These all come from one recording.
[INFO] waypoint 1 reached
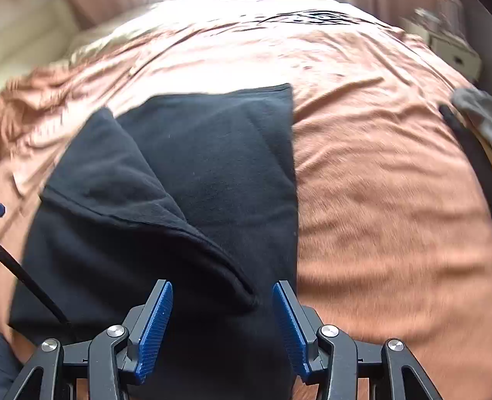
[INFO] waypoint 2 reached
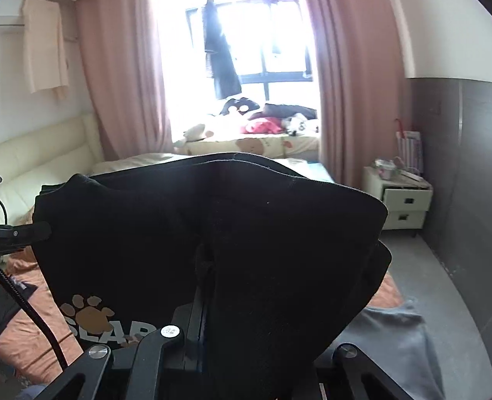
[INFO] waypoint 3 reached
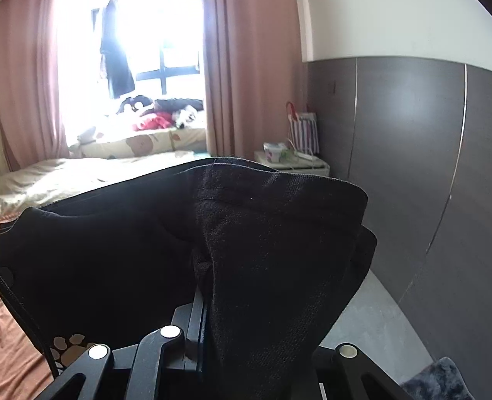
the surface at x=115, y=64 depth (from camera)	58.7 inches.
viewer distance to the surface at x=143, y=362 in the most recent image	2.4 inches.
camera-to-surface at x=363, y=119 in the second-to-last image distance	67.0 inches.
